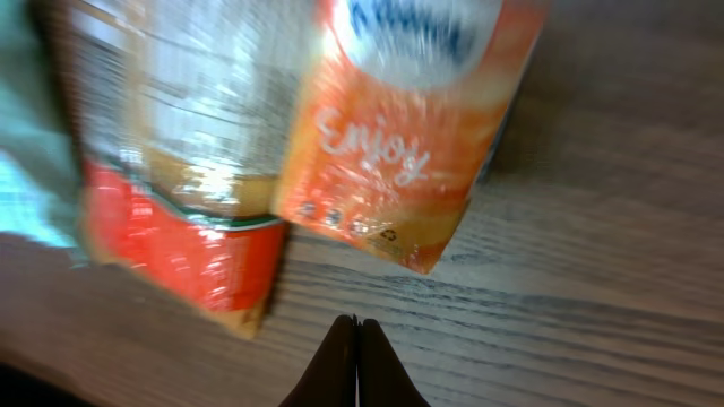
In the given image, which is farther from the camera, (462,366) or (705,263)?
(462,366)

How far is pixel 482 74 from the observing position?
7.6cm

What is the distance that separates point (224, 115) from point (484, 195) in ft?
0.28

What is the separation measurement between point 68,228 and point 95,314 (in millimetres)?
81

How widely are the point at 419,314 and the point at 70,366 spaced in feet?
0.88

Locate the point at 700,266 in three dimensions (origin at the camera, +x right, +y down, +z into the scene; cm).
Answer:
(10.2, 1.9, 10.8)

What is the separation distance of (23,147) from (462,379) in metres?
0.21

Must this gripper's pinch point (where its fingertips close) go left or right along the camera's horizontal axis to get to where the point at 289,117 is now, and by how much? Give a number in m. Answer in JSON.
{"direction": "left", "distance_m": 0.020}

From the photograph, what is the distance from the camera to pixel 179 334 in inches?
8.02

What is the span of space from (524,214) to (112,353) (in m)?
0.26

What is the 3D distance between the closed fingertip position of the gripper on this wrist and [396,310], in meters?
0.06

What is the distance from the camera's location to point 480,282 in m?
0.13

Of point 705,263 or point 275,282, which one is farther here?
point 275,282

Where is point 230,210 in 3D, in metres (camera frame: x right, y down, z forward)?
(-0.042, 0.003, 0.118)

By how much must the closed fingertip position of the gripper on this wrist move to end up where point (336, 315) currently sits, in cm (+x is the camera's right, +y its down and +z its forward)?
(-1.0, 1.5, 6.6)

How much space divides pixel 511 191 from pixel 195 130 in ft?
0.32

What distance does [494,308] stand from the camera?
135mm

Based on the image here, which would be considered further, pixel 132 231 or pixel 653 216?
pixel 132 231

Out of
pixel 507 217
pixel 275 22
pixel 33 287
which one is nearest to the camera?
pixel 275 22

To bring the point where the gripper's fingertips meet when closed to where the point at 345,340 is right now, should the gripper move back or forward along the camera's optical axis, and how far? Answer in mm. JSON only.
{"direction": "back", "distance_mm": 19}

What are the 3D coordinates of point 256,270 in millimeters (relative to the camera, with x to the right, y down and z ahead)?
(-39, 26, 138)

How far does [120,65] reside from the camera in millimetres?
110

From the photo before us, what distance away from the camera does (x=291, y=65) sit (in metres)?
0.10

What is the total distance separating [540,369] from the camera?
138 mm

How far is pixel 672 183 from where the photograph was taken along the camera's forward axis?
10.3 cm

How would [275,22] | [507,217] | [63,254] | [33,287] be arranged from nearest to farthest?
[275,22], [507,217], [63,254], [33,287]

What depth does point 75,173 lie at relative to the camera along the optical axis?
17.3 centimetres
